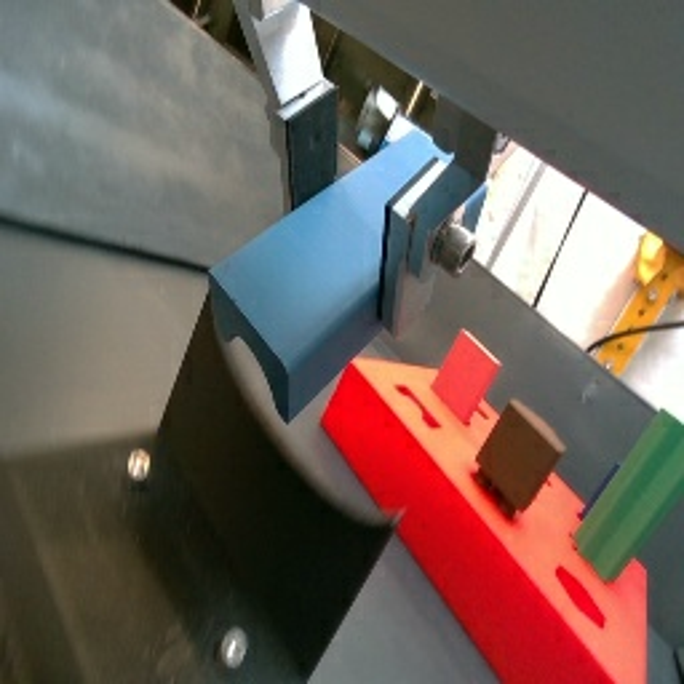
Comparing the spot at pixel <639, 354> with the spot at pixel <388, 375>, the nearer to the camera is the spot at pixel <388, 375>.
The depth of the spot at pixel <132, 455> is 189 millimeters.
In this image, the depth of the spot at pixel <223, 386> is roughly 195 millimeters.
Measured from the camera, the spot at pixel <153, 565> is 166 millimeters away.
